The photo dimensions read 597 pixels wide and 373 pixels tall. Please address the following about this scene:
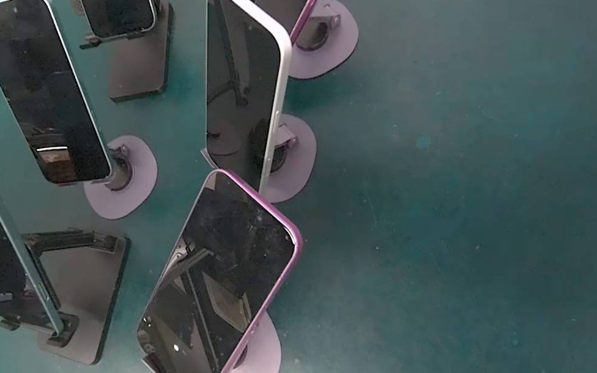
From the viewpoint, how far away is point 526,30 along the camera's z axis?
0.389 m

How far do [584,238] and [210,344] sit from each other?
0.267m

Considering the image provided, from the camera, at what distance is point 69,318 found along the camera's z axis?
30.4cm

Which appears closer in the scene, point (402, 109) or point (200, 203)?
point (200, 203)

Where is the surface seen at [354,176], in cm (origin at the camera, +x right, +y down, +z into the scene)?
(4.4, -0.8, 36.8)

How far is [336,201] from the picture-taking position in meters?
0.363

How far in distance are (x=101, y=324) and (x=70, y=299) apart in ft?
0.148

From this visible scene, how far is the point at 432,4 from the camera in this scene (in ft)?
1.350

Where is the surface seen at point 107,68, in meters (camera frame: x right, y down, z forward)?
(-0.223, -0.131, 0.451)

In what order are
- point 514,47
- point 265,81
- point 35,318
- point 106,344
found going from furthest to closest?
1. point 514,47
2. point 106,344
3. point 35,318
4. point 265,81

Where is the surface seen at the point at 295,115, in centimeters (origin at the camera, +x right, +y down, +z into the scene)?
(-0.5, -6.2, 39.5)

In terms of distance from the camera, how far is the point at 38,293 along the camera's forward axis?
269 mm

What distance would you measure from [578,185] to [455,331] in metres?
0.133

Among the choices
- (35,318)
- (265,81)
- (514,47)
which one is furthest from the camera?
(514,47)

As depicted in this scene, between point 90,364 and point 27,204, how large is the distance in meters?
0.188

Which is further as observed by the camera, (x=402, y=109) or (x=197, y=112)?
(x=197, y=112)

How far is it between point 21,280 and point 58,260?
0.400 ft

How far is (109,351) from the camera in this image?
34.6 centimetres

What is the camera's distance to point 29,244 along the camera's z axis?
263 mm

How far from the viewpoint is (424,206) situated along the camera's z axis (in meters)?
0.352

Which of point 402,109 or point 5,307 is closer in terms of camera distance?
point 5,307

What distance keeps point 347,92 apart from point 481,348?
0.719 feet

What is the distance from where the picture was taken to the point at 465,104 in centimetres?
37.6
